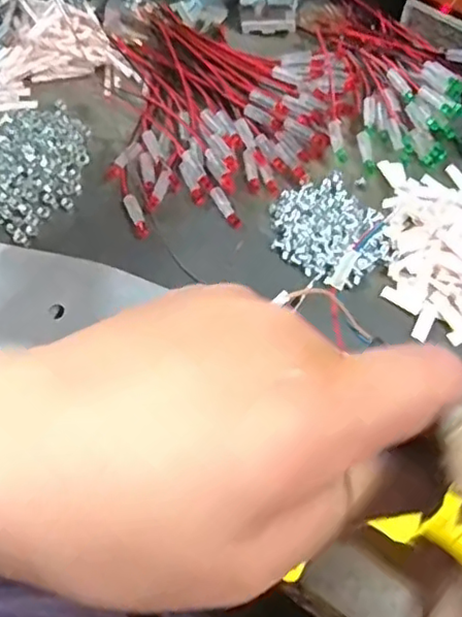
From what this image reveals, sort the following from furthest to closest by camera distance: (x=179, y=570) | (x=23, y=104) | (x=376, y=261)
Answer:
(x=23, y=104)
(x=376, y=261)
(x=179, y=570)

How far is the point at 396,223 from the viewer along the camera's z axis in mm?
346

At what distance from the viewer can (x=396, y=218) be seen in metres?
0.347

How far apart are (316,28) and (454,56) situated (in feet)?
0.302

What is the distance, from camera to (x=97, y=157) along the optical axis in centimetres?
36.6

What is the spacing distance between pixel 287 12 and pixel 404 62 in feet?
0.275

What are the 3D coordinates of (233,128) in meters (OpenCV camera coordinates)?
(0.002, -0.106, 0.368)

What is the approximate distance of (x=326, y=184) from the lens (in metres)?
0.362

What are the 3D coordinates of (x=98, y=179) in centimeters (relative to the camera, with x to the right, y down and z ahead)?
(-7.6, -7.4, 35.9)

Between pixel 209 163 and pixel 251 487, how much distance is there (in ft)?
0.835

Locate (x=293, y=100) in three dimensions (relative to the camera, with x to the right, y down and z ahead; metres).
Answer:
(0.037, -0.125, 0.371)

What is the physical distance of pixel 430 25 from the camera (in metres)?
0.401

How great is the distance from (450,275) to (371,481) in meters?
0.198

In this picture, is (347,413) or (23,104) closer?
(347,413)

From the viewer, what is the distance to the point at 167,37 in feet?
1.266

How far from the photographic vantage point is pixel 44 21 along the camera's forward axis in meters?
0.393

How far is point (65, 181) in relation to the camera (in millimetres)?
357

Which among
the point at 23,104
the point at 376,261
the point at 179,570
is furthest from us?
the point at 23,104

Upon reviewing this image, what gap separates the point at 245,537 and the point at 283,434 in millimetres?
24

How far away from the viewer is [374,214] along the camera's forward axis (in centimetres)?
35.1

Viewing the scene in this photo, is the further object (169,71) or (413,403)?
(169,71)

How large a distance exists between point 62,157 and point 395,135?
0.649ft

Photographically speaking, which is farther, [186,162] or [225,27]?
[225,27]
